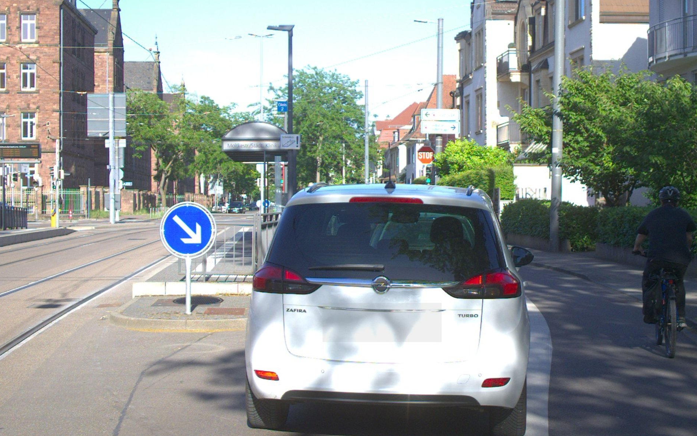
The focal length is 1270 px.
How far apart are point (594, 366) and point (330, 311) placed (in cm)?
533

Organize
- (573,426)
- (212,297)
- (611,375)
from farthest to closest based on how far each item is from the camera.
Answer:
(212,297)
(611,375)
(573,426)

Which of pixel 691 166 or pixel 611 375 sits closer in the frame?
pixel 611 375

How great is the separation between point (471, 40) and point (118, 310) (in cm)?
6085

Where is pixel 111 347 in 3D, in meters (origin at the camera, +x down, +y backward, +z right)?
(1.30, -12.90, -2.42)

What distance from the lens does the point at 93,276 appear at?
80.9 feet

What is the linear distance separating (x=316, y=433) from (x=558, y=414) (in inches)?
91.4

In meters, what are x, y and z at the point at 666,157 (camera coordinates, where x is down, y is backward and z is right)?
(-1.33, -27.98, 7.02)

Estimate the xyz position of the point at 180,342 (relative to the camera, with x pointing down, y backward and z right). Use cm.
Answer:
(130, -1327, -176)

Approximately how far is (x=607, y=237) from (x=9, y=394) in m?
26.0

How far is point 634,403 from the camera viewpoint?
32.7 feet

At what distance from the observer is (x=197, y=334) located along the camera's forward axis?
14.2 metres

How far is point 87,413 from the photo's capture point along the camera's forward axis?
352 inches

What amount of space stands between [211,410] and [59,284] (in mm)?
13318

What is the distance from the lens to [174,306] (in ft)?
52.6

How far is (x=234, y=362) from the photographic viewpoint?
11.7m

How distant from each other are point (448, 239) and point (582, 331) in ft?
26.0

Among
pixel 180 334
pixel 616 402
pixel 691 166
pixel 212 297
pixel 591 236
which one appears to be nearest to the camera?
pixel 616 402

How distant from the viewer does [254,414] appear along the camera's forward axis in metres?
7.96

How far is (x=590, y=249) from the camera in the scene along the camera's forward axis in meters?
34.2

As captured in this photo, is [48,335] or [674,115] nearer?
[48,335]

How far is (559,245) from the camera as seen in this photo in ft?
119

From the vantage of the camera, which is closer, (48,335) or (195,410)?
(195,410)
